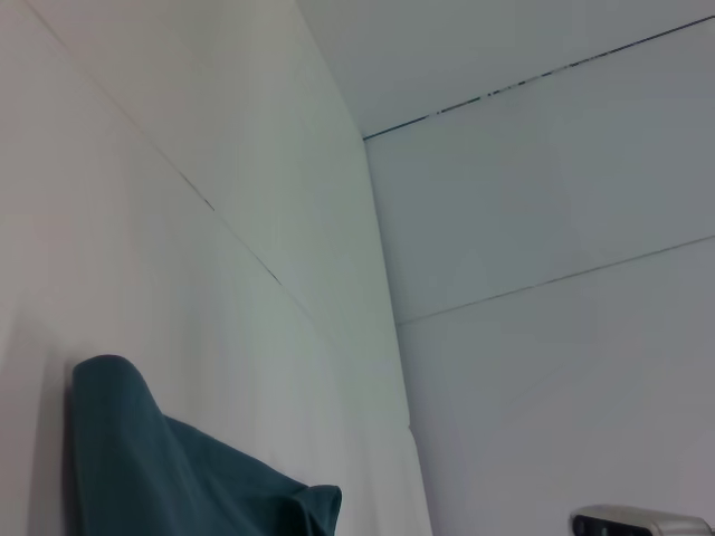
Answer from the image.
- Is it the spot at (246, 121) or the spot at (399, 371) that's farther from the camera?
- The spot at (399, 371)
- Estimate the distance from the camera to the spot at (607, 173). Use centimeters.
- Roughly 110.1 cm
- Along the viewing direction, how far away is the spot at (321, 310)? Use centimeters.
- Roughly 71.2 cm
- Estimate the camera's range to the spot at (346, 42). Use centimeters.
- Roughly 110.5 cm
- Camera distance of the spot at (537, 107)? Use centimeters.
- Roughly 119.8 cm
- Tell me the distance from the camera to the spot at (389, 312). Use centimeters.
- Roughly 108.0 cm
- I want to know how far the spot at (389, 312) is from the spot at (321, 310). Use centimeters.
- Roughly 38.0 cm
